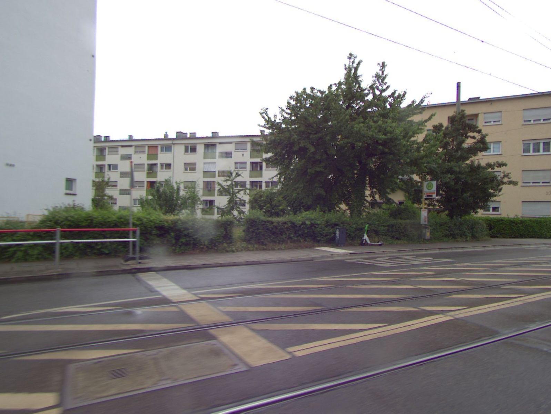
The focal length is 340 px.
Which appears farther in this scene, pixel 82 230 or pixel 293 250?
pixel 293 250

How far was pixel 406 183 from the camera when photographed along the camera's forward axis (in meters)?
22.7

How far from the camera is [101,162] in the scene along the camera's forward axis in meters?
56.6

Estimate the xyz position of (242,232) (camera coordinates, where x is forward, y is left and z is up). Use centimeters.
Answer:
(1511, 149, -110)

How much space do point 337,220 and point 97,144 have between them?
52632 millimetres

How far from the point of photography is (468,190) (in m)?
22.7

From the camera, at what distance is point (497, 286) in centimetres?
758

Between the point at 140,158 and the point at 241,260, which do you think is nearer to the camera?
the point at 241,260

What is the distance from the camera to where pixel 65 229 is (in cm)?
1063

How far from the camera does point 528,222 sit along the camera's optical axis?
1122 inches

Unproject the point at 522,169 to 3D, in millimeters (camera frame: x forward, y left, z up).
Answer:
(33145, -23062, 3310)

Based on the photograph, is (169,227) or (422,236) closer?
(169,227)

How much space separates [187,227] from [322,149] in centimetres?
1186

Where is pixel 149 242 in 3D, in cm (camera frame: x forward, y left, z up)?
(1220, 463, -124)

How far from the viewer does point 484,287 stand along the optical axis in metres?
7.25

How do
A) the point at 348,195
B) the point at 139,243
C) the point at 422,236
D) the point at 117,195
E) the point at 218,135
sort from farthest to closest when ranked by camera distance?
the point at 117,195
the point at 218,135
the point at 348,195
the point at 422,236
the point at 139,243

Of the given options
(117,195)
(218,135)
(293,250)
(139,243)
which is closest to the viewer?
(139,243)

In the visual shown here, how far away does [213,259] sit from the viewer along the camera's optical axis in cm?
1084

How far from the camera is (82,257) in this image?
979 cm

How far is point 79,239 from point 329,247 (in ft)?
30.9

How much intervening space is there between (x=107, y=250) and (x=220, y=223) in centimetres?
442

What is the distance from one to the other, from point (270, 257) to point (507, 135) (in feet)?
105

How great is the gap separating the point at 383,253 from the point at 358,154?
7106mm
